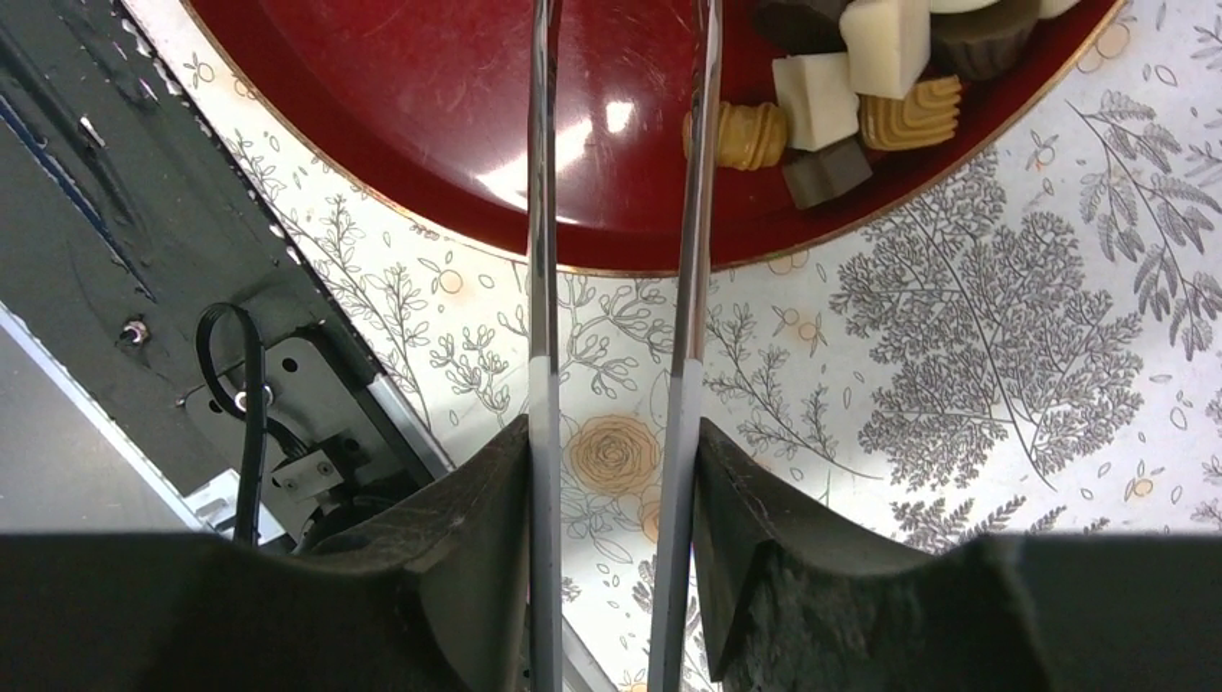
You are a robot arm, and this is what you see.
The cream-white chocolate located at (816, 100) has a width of one inch.
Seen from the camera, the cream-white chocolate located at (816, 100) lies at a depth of seven inches.
